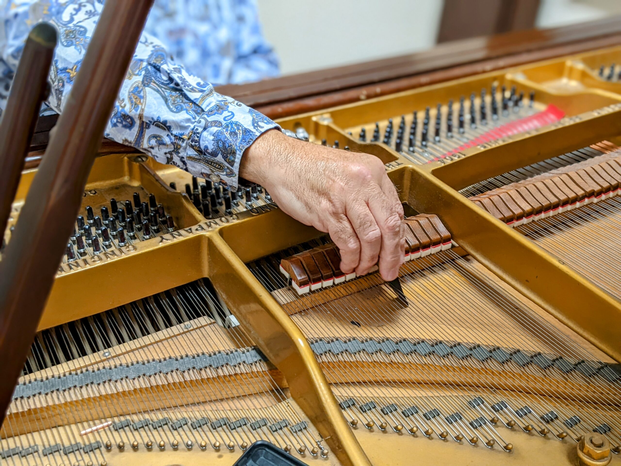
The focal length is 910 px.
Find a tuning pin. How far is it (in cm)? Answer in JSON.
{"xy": [438, 122], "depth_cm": 108.4}
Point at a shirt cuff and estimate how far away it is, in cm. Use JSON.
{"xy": [223, 149], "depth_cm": 85.9}
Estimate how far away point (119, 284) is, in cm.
79.0
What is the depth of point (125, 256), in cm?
78.1
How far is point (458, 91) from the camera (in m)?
1.17
